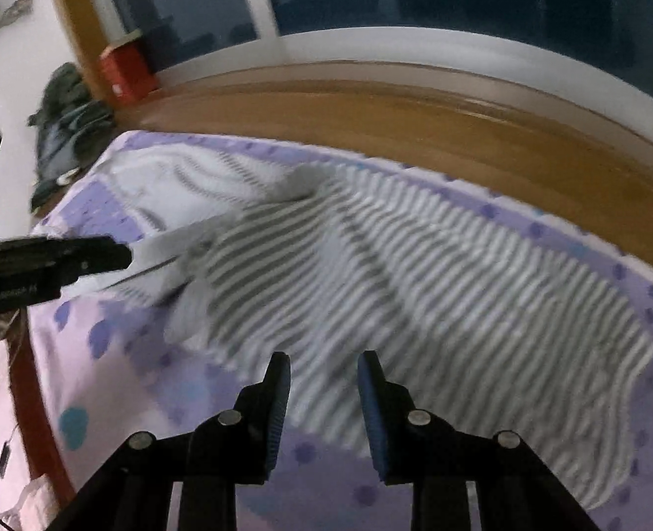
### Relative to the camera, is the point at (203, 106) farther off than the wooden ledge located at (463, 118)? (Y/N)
Y.

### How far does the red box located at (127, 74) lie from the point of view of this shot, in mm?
Somewhere near 591 mm.

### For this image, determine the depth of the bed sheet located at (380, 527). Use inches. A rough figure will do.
Around 4 in.

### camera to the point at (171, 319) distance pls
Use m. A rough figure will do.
Close to 0.20 m.

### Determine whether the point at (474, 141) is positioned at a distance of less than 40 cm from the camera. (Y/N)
Y.

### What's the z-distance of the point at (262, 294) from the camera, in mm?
Estimated at 197 mm.

